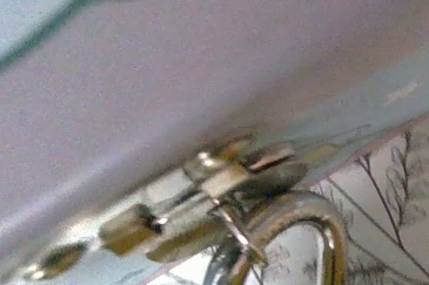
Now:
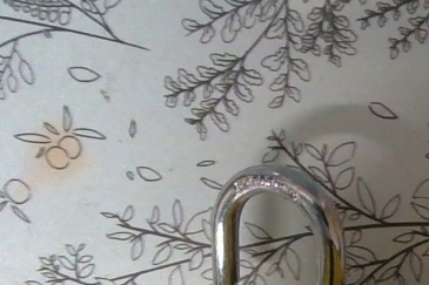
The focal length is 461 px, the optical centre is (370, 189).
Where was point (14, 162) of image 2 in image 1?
out of view
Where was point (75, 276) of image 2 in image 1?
out of view
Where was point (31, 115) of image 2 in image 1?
out of view
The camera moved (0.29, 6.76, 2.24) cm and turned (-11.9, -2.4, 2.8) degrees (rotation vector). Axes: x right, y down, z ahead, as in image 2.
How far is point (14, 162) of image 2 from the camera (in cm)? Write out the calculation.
Match in image 1: out of view, so can't triangulate
Depth ≈ 9.7 cm
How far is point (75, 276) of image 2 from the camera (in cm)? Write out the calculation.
Match in image 1: out of view, so can't triangulate
Depth ≈ 10.1 cm
